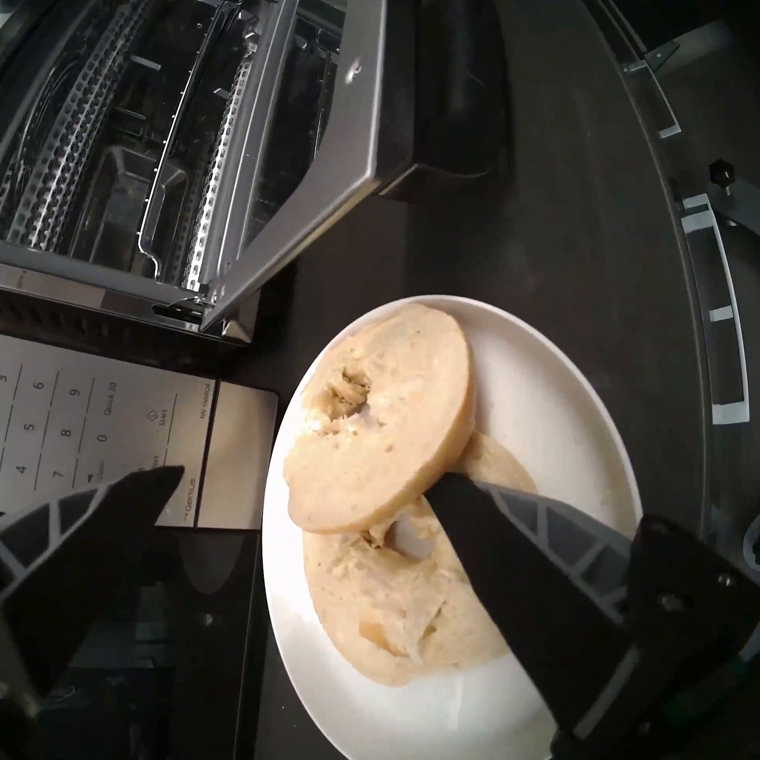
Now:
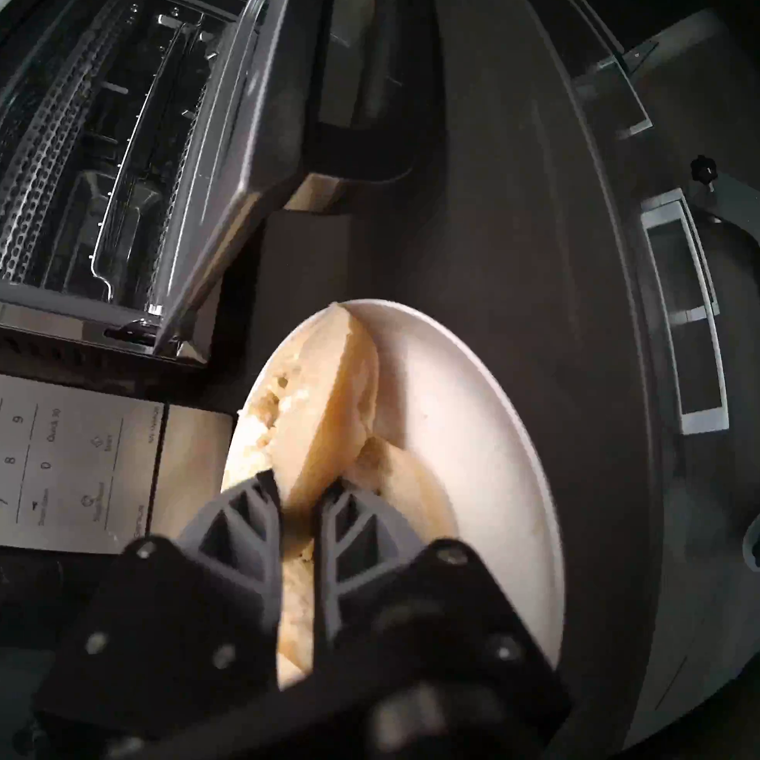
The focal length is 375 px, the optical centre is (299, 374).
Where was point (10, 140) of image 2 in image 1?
[45, 111]
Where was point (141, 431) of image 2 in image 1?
[193, 407]
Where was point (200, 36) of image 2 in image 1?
[238, 15]
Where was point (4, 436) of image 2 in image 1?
[61, 408]
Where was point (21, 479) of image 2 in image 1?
[77, 451]
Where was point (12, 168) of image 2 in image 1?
[51, 140]
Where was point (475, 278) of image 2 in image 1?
[547, 270]
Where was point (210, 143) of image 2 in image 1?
[256, 123]
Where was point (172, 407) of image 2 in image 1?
[222, 384]
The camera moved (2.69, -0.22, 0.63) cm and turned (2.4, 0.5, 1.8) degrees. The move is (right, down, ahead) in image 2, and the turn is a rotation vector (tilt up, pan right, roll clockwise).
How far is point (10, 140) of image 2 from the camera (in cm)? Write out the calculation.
Match in image 1: (45, 111)
Lens distortion: too large to triangulate
Estimated depth ≈ 25.1 cm
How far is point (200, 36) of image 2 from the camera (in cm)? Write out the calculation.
Match in image 1: (238, 15)
Lens distortion: too large to triangulate
Estimated depth ≈ 33.2 cm
